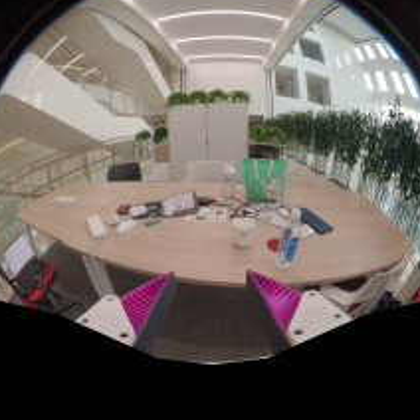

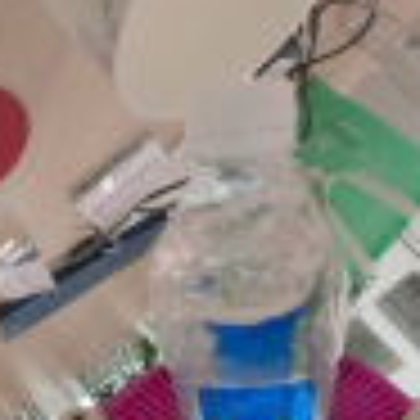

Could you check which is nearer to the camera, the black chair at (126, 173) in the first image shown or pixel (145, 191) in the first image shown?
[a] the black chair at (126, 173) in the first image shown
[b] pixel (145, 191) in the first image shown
[b]
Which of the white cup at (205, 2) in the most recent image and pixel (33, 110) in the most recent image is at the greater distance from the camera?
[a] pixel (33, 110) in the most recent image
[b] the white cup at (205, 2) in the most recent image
[a]
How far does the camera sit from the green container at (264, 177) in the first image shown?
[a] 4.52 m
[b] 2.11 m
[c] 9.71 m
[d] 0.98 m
[d]
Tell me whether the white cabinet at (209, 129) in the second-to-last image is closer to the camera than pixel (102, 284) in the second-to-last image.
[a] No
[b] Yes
[a]
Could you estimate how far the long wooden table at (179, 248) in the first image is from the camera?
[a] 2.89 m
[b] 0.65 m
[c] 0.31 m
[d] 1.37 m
[b]
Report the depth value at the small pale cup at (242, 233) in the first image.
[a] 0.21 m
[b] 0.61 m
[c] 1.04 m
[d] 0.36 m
[b]
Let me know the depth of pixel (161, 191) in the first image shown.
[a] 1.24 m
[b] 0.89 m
[a]
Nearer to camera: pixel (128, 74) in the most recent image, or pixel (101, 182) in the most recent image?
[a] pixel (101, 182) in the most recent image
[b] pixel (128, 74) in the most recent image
[b]
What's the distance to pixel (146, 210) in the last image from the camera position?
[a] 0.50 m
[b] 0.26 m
[a]
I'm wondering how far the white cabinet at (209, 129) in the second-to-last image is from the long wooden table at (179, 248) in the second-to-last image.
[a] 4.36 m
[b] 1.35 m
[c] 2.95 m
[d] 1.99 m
[c]
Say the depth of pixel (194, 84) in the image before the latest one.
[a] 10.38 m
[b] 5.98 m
[b]
